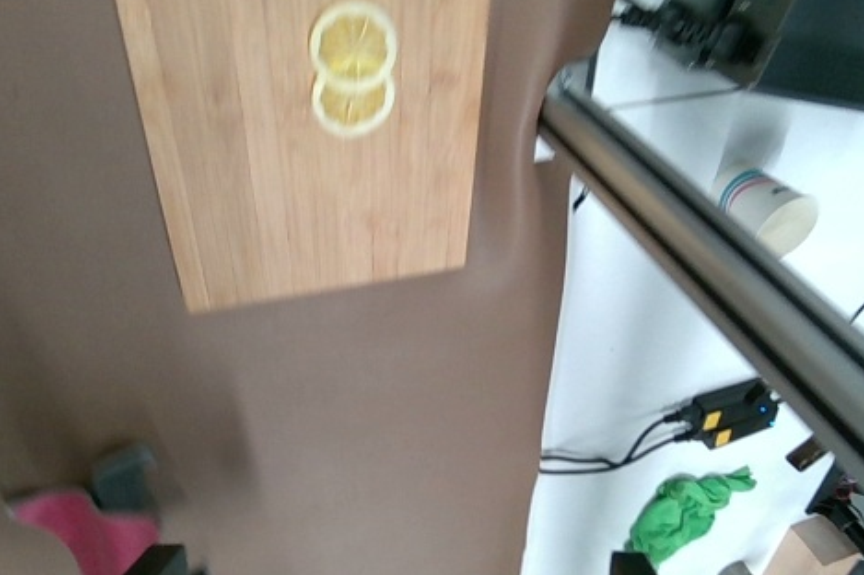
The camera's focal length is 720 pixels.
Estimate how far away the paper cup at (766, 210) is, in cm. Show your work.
Real size ≈ 9.9 cm
Edges: (715, 182), (807, 233)
Size in the image = √((807 - 715)² + (233 - 182)²) = 105 px
Depth = focal length · real size / size in the image = 720 · 9.9 / 105 = 67.9 cm
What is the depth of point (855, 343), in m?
0.349
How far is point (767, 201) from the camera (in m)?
0.659
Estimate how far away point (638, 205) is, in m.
0.486
